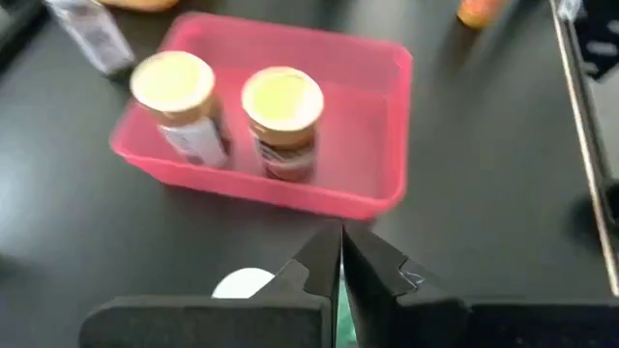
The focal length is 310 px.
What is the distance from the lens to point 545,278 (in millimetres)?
295

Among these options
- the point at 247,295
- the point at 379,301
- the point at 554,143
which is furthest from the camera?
the point at 554,143

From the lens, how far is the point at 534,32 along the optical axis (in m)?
0.447

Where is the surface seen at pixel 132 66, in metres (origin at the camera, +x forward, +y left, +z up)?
(0.398, 0.230, 0.142)

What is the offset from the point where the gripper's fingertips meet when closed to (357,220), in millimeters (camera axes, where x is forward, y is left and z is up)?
(206, -35, -25)

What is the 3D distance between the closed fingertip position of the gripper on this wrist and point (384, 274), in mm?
43

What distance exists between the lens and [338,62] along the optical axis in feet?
1.179

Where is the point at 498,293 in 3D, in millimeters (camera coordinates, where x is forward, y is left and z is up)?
(288, -173, -108)

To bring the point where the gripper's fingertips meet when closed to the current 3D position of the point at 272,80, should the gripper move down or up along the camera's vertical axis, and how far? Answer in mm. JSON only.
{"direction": "up", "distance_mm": 95}

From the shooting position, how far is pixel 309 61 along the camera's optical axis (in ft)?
1.203

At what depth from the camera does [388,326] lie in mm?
61

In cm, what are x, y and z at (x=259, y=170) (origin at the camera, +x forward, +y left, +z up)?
(33.6, 5.6, 0.7)

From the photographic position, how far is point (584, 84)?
40.5 cm

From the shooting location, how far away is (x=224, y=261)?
0.294 metres

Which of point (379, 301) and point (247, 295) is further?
point (247, 295)

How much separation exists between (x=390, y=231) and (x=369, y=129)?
4.78 inches

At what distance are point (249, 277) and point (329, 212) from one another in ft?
0.430

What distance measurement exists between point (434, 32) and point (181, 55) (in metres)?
0.353

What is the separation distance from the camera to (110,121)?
360 mm

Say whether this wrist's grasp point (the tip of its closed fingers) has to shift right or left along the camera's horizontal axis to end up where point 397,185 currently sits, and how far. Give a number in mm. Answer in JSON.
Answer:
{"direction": "right", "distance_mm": 61}

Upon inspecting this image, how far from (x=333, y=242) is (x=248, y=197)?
241 millimetres

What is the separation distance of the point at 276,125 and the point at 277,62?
0.178 m

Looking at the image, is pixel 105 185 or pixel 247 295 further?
pixel 105 185

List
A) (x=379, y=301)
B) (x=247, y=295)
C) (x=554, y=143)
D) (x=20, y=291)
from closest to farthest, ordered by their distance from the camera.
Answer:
(x=379, y=301) → (x=247, y=295) → (x=20, y=291) → (x=554, y=143)

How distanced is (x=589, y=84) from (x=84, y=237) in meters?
0.621

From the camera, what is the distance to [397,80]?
34.5 cm
